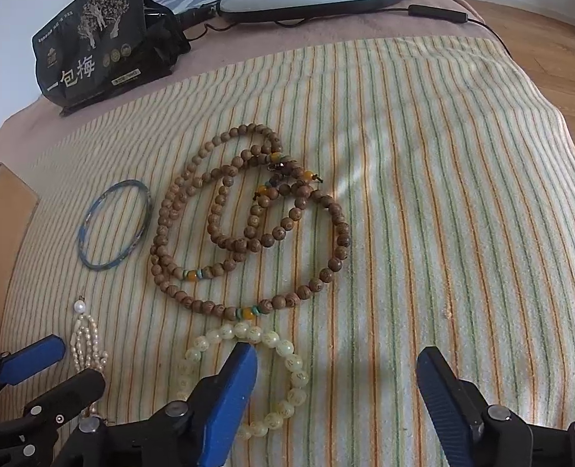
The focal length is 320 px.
<question>What's the depth of the point at [273, 443] in this frame? (in cm) Roughly is fine.</question>
<answer>About 11 centimeters from the camera.</answer>
<question>From this vantage point, how far off is the point at [533, 199]? (in cm) Roughly is fine.</question>
<answer>Its depth is about 14 centimeters.</answer>
<question>Between the point at [129, 188] and the point at [315, 52], what's closest to the camera?</question>
<answer>That's the point at [129, 188].</answer>
<question>From the camera's point of view, is the point at [423, 102] more than 40 centimeters away? Answer yes or no.</question>
<answer>No.</answer>
<question>Judge whether the point at [241, 25] lies more than 20 centimeters away from the camera. Answer yes or no.</question>
<answer>Yes.</answer>
<question>The point at [528, 208] is less than 30 centimeters from camera, true? Answer yes or no.</question>
<answer>Yes.</answer>
